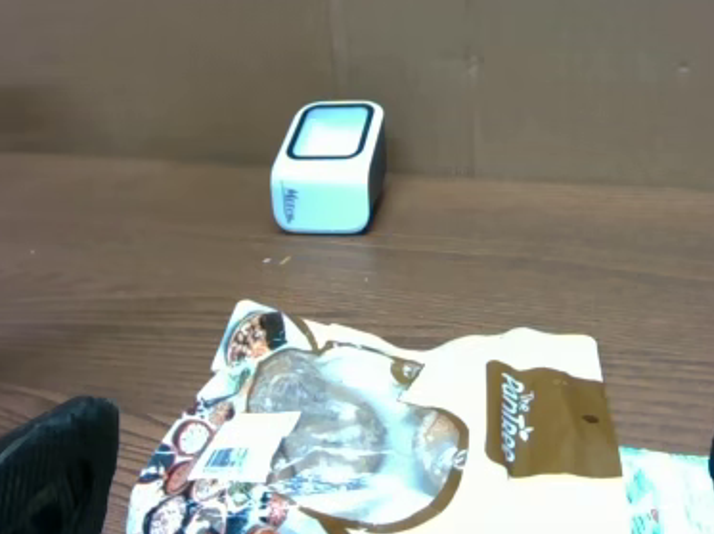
**Question:** how far should the hand go to the side and up or down to be in front of the snack bag at <353, 443>
**Answer:** left: 3.3 centimeters; down: 16.3 centimeters

**Question:** Checking: how far is the snack bag at <353, 443> from my camera right now?
**Answer:** 30.6 centimeters

